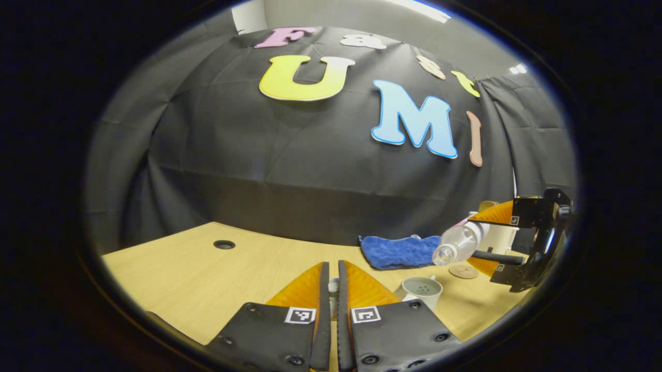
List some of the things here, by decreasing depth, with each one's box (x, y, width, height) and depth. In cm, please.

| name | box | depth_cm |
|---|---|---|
| blue letter | [372, 80, 86, 79] | 49.4 |
| yellow letter | [259, 55, 96, 46] | 43.8 |
| blue cloth | [359, 235, 81, 35] | 39.5 |

